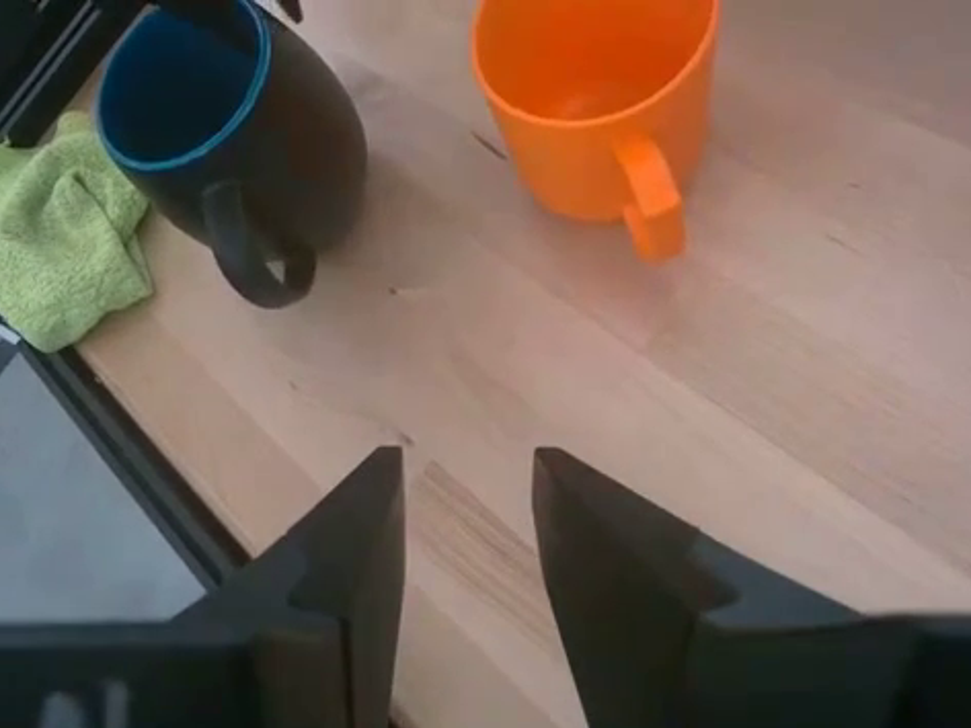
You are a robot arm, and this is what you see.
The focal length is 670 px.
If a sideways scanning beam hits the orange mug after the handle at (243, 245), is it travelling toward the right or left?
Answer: Right
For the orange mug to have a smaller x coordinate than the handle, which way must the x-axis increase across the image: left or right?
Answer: Left
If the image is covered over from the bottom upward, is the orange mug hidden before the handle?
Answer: No
